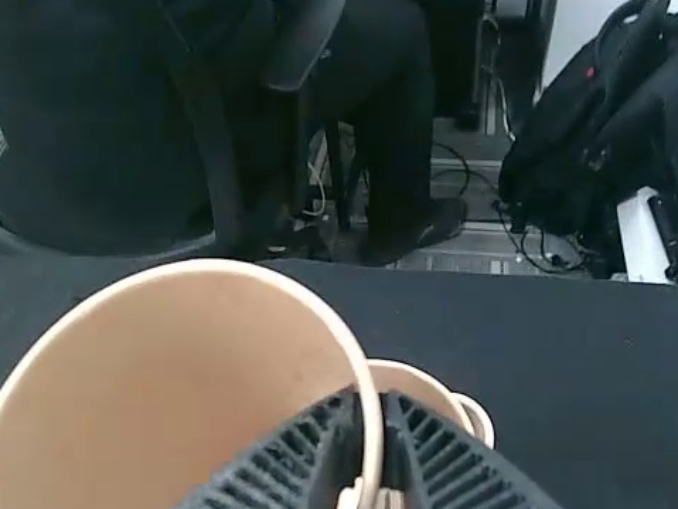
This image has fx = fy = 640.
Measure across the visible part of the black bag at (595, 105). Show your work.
Physical size ≈ 20.1 cm
Endpoints: (555, 78), (660, 148)
Apparent size = √((660 − 555)² + (148 − 78)²) = 126 px
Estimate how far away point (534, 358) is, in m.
0.41
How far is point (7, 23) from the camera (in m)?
0.61
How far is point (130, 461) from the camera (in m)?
0.17
